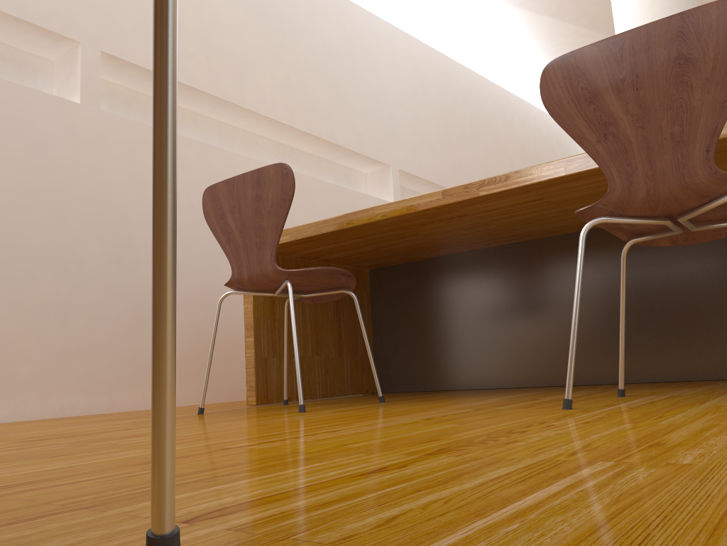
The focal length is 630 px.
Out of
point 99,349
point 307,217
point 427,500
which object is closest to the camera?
point 427,500

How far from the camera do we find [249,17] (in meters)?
3.35

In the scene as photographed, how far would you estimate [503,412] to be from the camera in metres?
1.20

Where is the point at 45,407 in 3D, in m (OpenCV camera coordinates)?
(-1.12, 0.47, 2.21)

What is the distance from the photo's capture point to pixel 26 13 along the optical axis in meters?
2.36

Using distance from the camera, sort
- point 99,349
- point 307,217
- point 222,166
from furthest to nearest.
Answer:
1. point 307,217
2. point 222,166
3. point 99,349

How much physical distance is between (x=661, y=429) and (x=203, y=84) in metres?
2.75

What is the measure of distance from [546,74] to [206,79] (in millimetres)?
2160

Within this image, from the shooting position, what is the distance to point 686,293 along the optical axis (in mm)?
2082

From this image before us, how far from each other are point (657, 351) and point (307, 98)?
2383 mm

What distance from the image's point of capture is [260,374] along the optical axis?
2.26m

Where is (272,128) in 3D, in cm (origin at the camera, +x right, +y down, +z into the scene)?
(-51, -81, 351)

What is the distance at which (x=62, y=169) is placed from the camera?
7.83 ft

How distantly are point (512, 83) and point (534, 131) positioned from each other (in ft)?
1.83

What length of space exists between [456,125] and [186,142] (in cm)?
283

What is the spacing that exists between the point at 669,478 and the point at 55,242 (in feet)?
7.64

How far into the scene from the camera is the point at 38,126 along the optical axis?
7.67 ft

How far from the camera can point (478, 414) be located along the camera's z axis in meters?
1.18

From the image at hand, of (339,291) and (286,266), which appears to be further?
(286,266)

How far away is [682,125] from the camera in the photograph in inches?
44.3

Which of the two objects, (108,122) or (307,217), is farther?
(307,217)

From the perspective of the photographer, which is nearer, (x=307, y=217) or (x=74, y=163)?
(x=74, y=163)

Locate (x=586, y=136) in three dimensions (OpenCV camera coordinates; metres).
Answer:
(0.43, -0.27, 1.23)
